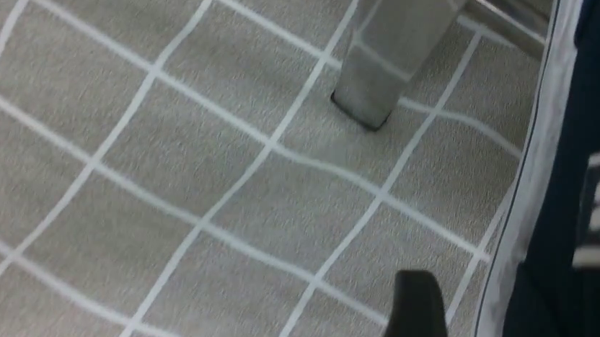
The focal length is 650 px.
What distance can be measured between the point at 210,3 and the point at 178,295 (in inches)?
4.26

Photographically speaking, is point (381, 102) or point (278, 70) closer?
point (381, 102)

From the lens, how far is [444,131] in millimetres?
241

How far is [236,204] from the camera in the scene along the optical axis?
23.6 cm

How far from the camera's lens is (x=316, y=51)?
9.76 inches

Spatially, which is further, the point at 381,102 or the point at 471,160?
the point at 471,160

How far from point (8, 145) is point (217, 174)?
2.88 inches

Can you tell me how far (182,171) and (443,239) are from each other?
9.9 cm

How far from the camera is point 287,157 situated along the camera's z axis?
24.1 cm

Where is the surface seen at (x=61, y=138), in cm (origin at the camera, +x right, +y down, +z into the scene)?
(-8.4, -1.1, 23.9)

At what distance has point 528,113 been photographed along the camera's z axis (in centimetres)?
24.3

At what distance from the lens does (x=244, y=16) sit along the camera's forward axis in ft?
0.815

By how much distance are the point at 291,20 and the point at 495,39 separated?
7.9 cm

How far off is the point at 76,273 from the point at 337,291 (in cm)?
9.0

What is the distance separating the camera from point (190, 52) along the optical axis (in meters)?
0.243

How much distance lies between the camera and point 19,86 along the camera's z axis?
0.240 m

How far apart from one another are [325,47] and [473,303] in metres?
0.162

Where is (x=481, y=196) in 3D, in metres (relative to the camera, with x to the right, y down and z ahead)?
(0.068, 0.011, 0.240)

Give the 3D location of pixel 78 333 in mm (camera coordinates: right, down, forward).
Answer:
(-74, 56, 228)

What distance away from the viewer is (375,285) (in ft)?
0.773

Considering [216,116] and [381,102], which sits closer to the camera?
[381,102]
